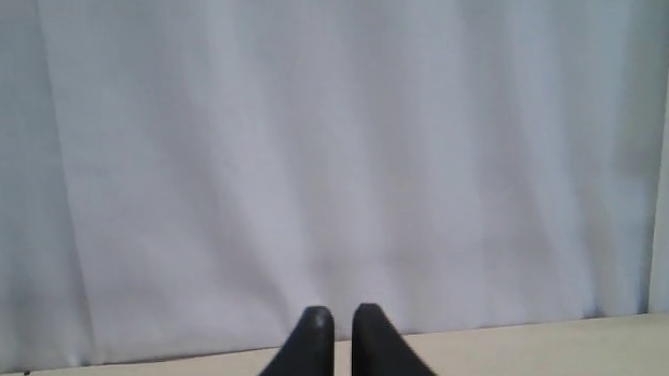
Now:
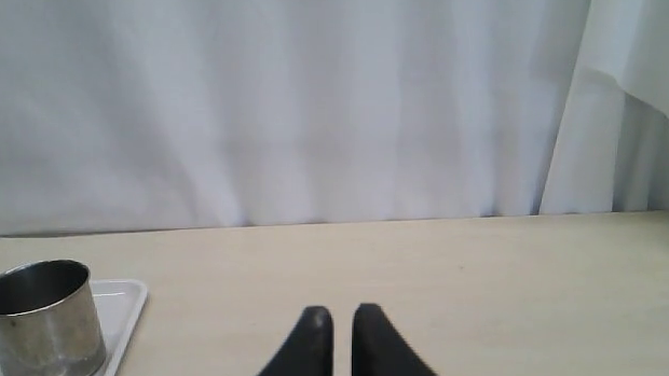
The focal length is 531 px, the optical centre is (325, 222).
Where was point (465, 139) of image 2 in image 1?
[553, 240]
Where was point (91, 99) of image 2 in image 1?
[194, 232]
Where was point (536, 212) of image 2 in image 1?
[645, 311]
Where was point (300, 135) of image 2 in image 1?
[384, 248]
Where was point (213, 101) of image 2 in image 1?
[301, 224]
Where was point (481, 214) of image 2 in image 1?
[583, 316]
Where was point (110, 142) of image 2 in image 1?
[211, 269]
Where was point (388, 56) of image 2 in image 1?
[464, 168]
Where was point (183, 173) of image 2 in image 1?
[277, 293]
